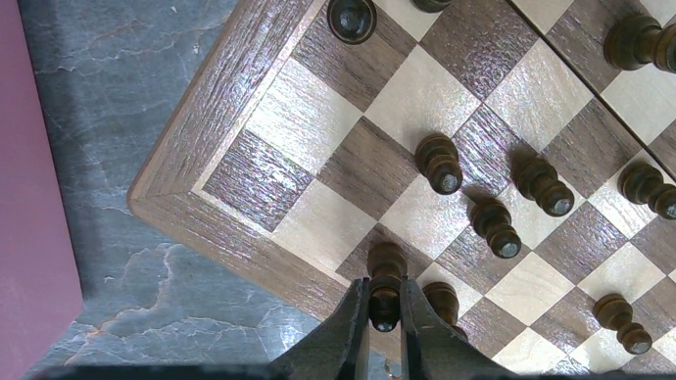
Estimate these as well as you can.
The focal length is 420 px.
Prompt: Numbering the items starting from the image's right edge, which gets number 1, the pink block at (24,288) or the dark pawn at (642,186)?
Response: The dark pawn

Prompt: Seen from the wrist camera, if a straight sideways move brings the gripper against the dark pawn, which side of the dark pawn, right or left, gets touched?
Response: Left

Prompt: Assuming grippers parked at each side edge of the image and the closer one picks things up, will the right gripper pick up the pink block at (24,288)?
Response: No

